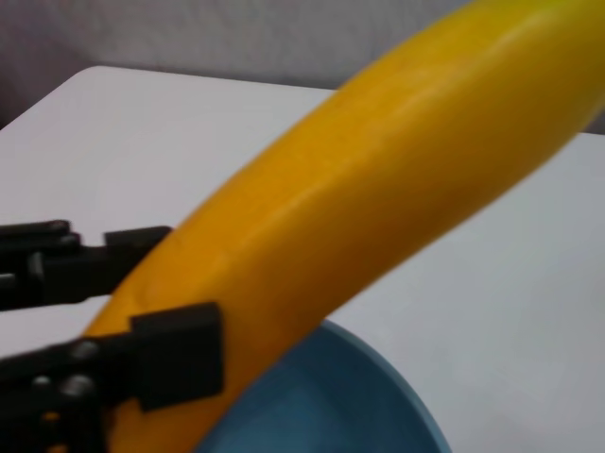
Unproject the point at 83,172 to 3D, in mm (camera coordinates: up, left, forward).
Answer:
(55, 223, 571)

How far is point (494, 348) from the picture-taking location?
1.057 ft

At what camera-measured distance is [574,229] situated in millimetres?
373

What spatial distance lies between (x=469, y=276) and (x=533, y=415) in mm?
98

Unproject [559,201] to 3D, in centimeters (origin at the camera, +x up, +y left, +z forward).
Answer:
(1.8, -17.1, 39.5)

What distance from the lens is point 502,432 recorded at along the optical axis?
28.7cm

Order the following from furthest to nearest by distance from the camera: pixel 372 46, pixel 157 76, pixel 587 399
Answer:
pixel 157 76, pixel 372 46, pixel 587 399

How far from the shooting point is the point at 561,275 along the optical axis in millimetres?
349

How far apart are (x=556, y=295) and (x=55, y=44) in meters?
0.681

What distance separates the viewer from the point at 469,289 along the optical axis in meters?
0.357

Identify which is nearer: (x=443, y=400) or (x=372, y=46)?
(x=443, y=400)

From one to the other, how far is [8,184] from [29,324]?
226 mm

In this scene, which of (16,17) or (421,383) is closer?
(421,383)

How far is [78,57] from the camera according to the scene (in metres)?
0.741

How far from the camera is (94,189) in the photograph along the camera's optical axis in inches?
21.42

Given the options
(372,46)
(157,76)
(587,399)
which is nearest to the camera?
(587,399)

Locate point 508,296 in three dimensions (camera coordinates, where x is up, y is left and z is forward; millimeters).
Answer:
(-42, -120, 346)

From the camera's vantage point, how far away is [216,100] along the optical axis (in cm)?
61.6

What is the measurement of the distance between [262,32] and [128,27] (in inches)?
7.22

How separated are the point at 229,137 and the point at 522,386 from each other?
36.1 cm

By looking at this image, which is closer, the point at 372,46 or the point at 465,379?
the point at 465,379

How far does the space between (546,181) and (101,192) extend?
0.384 metres

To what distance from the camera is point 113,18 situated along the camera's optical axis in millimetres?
647
